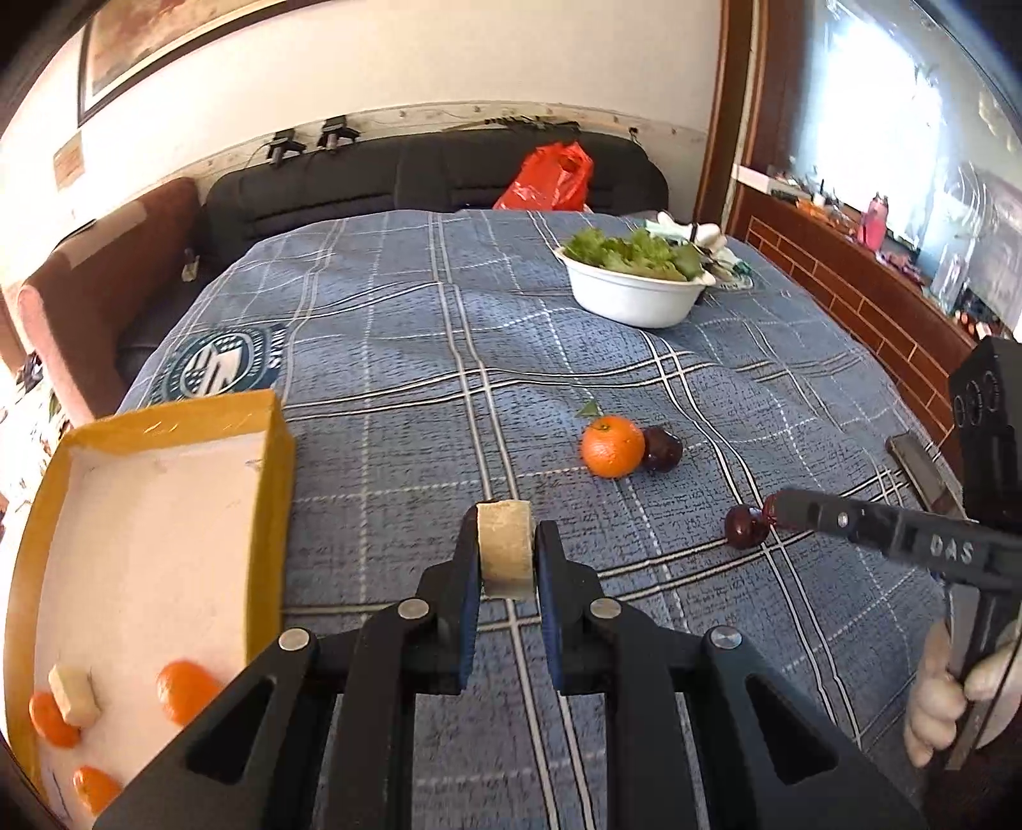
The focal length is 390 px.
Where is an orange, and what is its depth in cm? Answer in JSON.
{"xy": [612, 442], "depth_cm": 21.4}
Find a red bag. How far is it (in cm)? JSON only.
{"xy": [555, 174], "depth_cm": 90.2}
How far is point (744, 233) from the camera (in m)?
1.13
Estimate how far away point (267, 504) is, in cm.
17.0
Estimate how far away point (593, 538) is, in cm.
20.4
